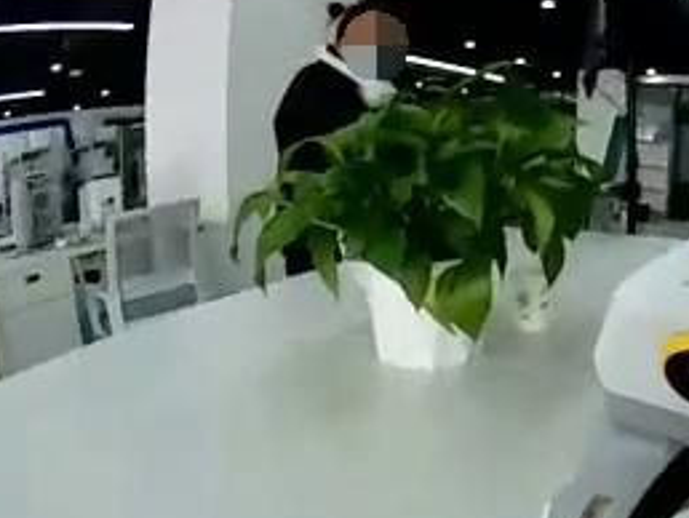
camera-to-surface at (364,463) distance:
0.45 m.
dist the surface at (364,463) to the surface at (247,174):
2.89 m.
spatial distance the surface at (543,188) to the surface at (172,20):
3.51 m.
the surface at (247,174) z distance from camera:
3.20 m.
